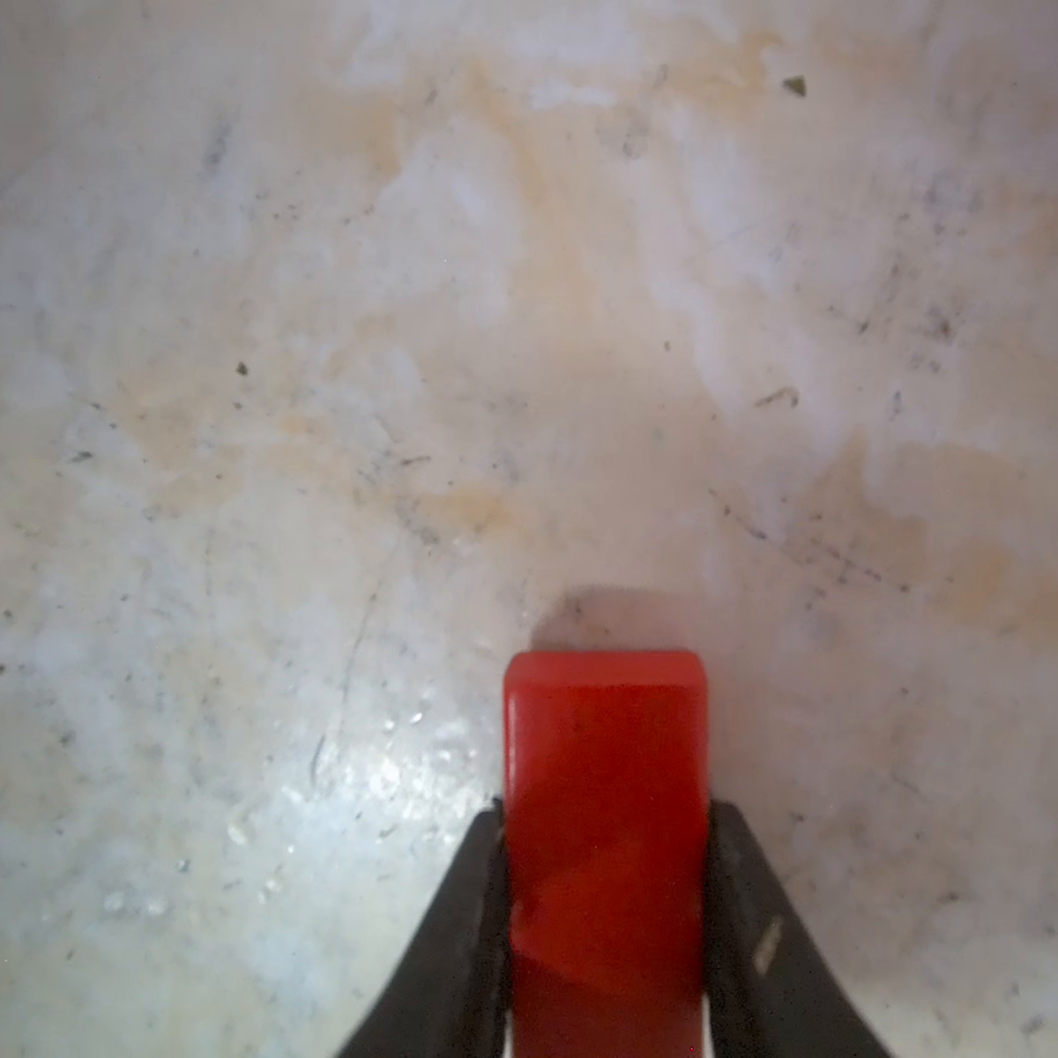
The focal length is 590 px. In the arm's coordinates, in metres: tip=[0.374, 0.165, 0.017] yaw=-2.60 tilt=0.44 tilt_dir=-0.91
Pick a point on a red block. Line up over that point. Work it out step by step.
Red block: at (606, 733)
Where the gripper would land: (601, 861)
Gap right in the picture ≈ 0.001 m
Gap up in the picture ≈ 0.023 m
Picture right, in the arm's axes = (cos(yaw), sin(yaw)) = (cos(-2.60), sin(-2.60)) = (-0.857, -0.516)
Picture up, in the arm's axes = (-sin(yaw), cos(yaw)) = (0.516, -0.857)
Move = gap right × picture right + gap up × picture up = 0.001 × (-0.857, -0.516) + 0.023 × (0.516, -0.857) = (0.011, -0.020) m
New position = tip + move = (0.374, 0.165) + (0.011, -0.020) = (0.385, 0.145) m
Distance to move = √(0.011² + (-0.020)²) = 0.023 m
Already lined up (within 0.02 m)? 0.023 ≥ 0.02, so no
